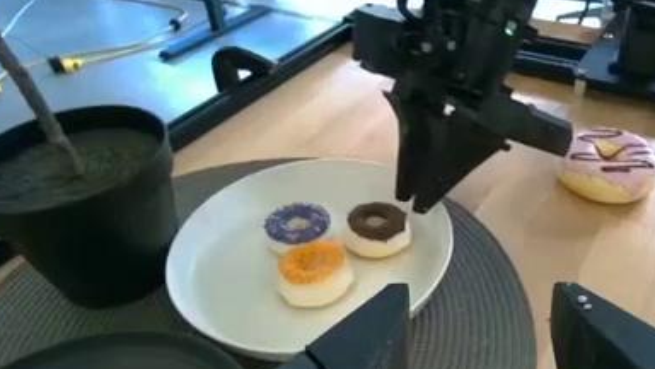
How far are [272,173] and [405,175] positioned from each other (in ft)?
0.392

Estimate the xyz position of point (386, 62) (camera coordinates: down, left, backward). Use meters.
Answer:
(-0.075, -0.037, -0.343)

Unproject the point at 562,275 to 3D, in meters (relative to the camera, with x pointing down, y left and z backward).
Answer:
(0.064, -0.165, -0.367)

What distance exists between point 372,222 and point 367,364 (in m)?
0.326

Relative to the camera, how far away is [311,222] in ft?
1.343

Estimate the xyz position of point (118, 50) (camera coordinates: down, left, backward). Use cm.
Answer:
(-82.4, 126.9, -370.9)

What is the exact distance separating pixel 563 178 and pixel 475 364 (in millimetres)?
204

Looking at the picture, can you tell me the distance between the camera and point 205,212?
42.9 centimetres

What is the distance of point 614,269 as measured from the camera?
367 millimetres

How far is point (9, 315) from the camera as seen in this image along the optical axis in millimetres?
405

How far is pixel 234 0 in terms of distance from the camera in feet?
14.230

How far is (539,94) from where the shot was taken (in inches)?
23.62

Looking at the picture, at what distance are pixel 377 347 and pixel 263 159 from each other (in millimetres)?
464

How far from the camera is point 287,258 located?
0.372 meters

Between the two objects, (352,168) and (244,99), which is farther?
(244,99)

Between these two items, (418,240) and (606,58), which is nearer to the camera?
(418,240)

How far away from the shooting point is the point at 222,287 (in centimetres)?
38.6

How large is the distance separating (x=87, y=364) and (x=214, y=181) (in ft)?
0.670

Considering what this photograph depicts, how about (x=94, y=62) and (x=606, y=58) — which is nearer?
(x=606, y=58)

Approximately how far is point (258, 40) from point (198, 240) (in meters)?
3.285

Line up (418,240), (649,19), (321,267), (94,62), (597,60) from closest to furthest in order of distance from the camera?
(321,267) < (418,240) < (649,19) < (597,60) < (94,62)

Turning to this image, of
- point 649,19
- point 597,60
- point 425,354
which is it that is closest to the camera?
point 425,354

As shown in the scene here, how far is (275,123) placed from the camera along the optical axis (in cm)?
59.1
